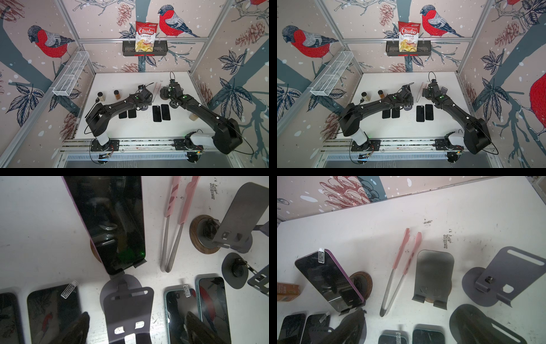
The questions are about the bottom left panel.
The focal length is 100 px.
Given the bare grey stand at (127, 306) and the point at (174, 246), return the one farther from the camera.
the point at (174, 246)
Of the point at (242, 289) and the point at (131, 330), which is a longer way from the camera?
the point at (242, 289)
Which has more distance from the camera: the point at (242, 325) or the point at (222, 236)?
the point at (242, 325)
